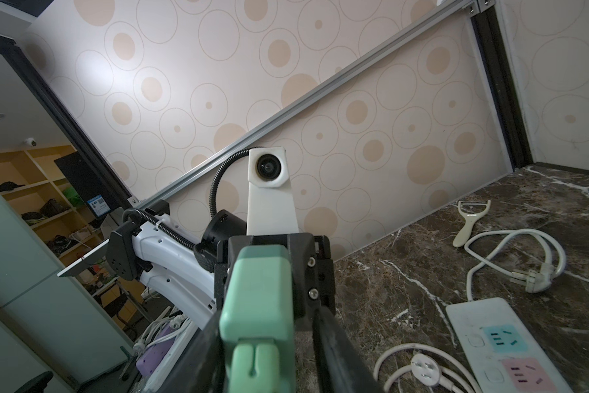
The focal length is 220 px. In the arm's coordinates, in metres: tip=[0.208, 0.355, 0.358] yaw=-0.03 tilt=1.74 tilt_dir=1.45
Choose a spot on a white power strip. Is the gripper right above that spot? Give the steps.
White power strip: at (510, 364)
Where the gripper would land: (269, 319)
Error right in the image ≈ 0.167 m
Error up in the image ≈ 0.132 m (as if seen from straight overhead; perspective puts the point's pixel below the landing spot)
Image right, in the arm's axes = (cos(yaw), sin(yaw)) = (cos(-0.03), sin(-0.03)) = (1.000, -0.030)
Image up, in the arm's axes = (-sin(yaw), cos(yaw)) = (0.030, 1.000)
Move = error right × image right + error up × image up = 0.167 × (1.000, -0.030) + 0.132 × (0.030, 1.000) = (0.171, 0.127) m
Goal = tip + move = (0.208, 0.355) + (0.171, 0.127) = (0.379, 0.482) m
Distance to move = √(0.171² + 0.127²) = 0.213 m
Lined up (within 0.02 m)? 0.213 ≥ 0.02, so no
